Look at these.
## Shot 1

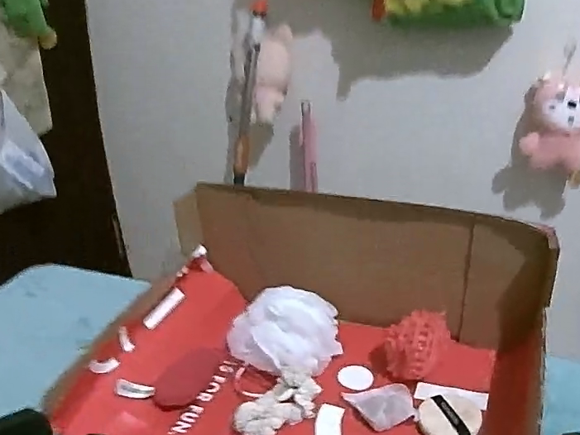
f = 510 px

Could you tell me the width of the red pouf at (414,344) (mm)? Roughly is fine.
54
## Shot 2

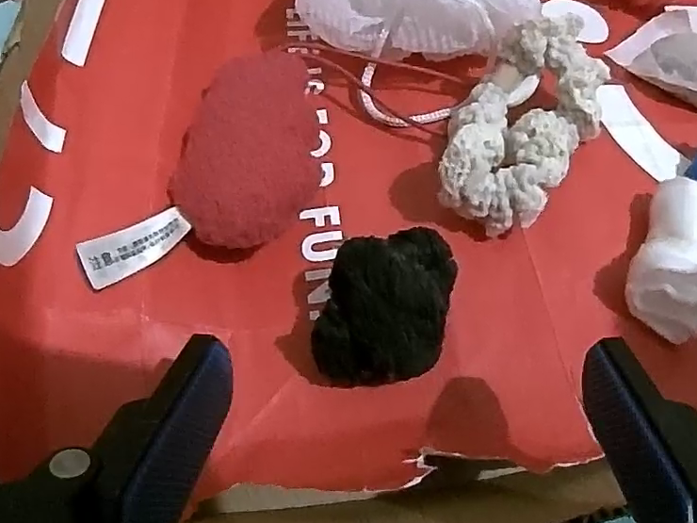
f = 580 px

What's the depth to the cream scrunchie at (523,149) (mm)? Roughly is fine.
166
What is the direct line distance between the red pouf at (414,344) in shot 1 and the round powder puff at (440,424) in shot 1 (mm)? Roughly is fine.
69
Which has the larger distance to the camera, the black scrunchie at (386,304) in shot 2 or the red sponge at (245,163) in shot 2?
red sponge
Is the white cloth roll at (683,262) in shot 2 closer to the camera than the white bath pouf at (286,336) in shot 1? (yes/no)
Yes.
